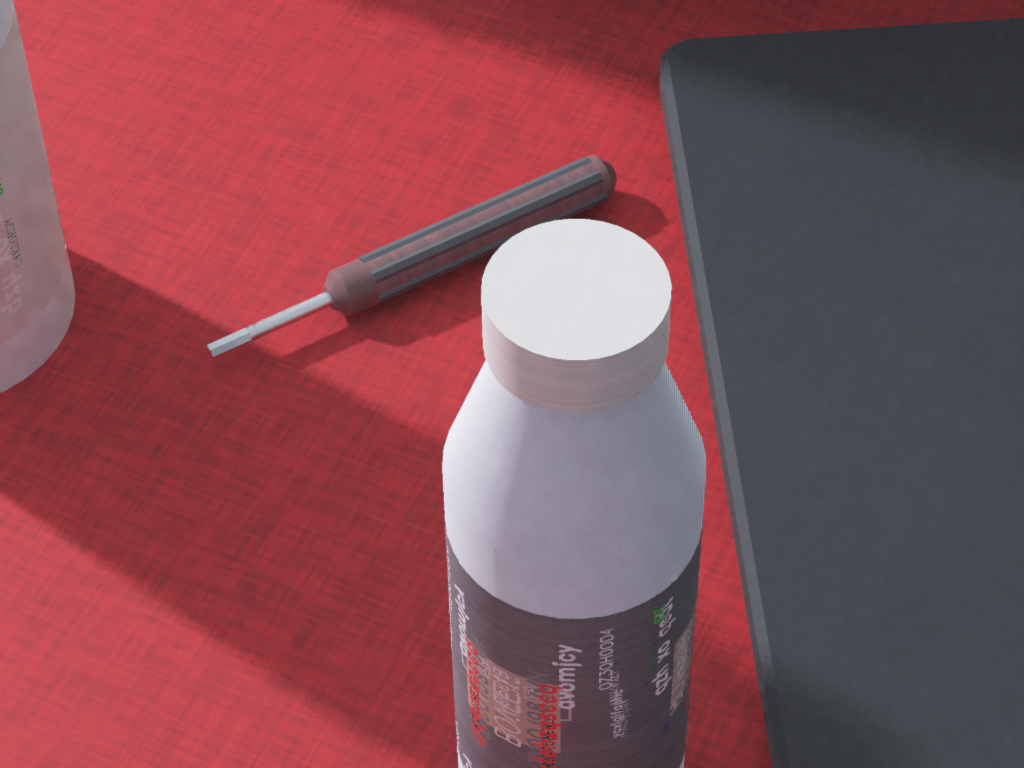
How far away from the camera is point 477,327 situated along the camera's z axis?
58.7 cm

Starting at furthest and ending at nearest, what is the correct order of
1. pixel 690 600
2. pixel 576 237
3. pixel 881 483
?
pixel 881 483 > pixel 690 600 > pixel 576 237

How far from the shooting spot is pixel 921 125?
2.004 feet

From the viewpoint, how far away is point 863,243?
0.586m

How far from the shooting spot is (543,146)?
2.050 feet

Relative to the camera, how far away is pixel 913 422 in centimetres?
55.2

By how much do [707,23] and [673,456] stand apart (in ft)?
0.850

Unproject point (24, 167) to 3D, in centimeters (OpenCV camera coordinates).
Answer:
(-10.5, -4.7, 54.3)

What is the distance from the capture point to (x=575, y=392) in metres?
0.395

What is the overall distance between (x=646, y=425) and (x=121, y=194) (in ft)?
0.798

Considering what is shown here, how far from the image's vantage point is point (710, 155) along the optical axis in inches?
23.82

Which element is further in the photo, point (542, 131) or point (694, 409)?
point (542, 131)

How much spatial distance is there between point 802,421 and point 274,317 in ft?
0.404

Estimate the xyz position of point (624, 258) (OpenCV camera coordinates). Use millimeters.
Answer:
(18, -20, 403)

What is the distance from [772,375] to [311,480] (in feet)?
0.344

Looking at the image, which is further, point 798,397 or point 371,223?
point 371,223

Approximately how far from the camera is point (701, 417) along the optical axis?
1.866 feet

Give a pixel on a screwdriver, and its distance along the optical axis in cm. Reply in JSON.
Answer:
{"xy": [444, 246], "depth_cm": 58.8}
